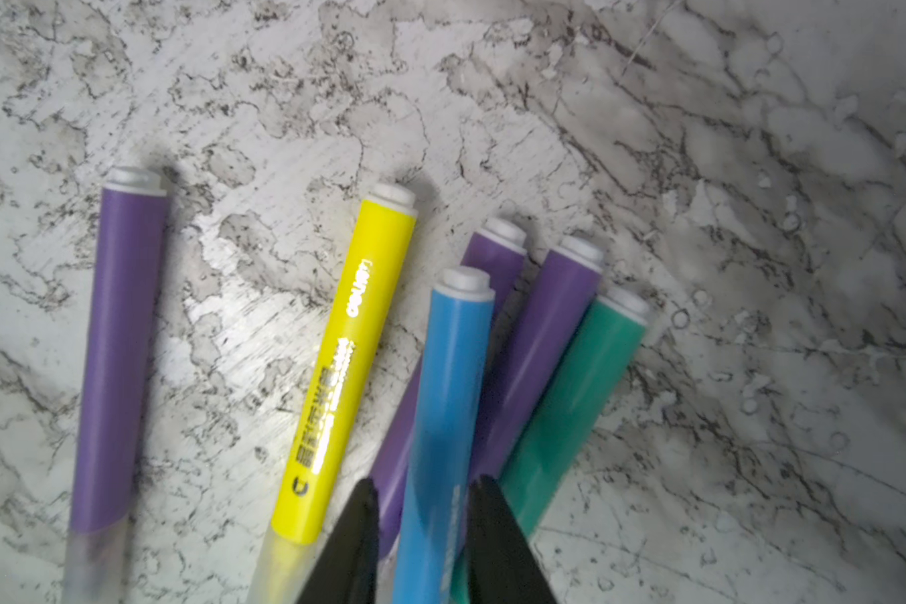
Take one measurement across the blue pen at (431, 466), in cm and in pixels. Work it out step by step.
Real span ≈ 1.4 cm
Edges: (409, 463), (467, 472)
Span in the image = √((467 - 409)² + (472 - 463)²) = 59 px
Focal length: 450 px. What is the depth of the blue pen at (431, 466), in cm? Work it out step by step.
Distance from the camera = focal length · real span / span in the image = 450 · 1.4 / 59 = 10.7 cm
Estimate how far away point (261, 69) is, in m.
0.131
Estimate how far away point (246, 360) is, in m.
0.138
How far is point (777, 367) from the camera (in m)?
0.134
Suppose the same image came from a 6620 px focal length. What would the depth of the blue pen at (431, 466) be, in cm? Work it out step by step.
Distance from the camera = focal length · real span / span in the image = 6620 · 1.4 / 59 = 157.1 cm
